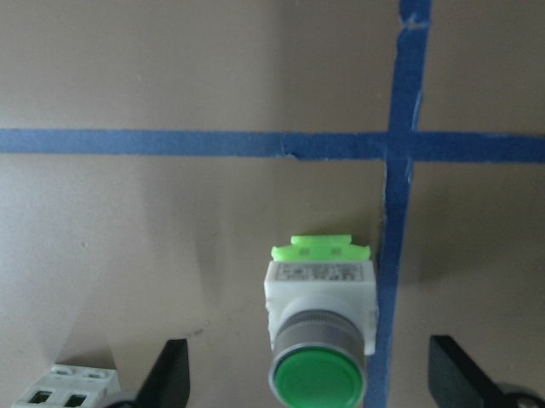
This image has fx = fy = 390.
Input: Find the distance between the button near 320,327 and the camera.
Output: 11.0 centimetres
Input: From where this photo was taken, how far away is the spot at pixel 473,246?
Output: 15.2 centimetres
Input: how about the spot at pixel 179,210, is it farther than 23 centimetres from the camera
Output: no
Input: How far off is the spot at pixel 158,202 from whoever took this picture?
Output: 16.0 centimetres
